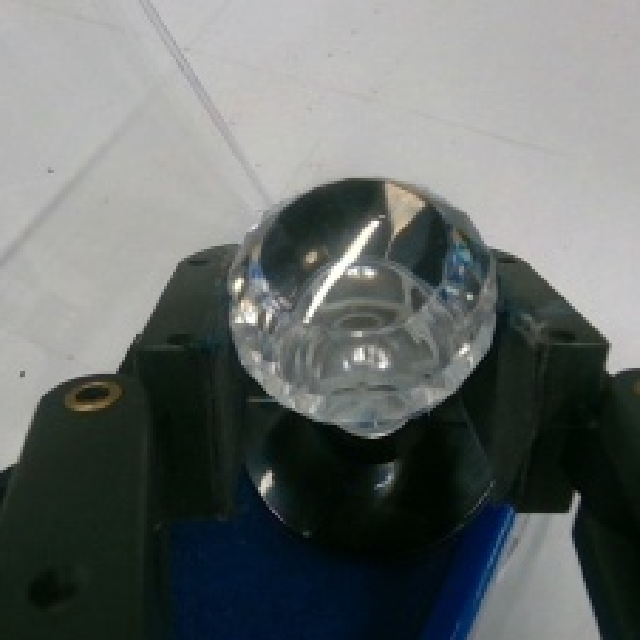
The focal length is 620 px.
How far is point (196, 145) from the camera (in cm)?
19.8
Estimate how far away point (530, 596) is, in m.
0.128
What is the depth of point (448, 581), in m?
0.117
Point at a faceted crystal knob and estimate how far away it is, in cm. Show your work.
Location: (361, 281)
Edges: (273, 211), (452, 389)
Span in pixels = √((452 - 273)² + (389 - 211)²) = 252 px
Actual span ≈ 3.7 cm
Depth = focal length · actual span / span in pixels = 620 · 3.7 / 252 = 9.1 cm
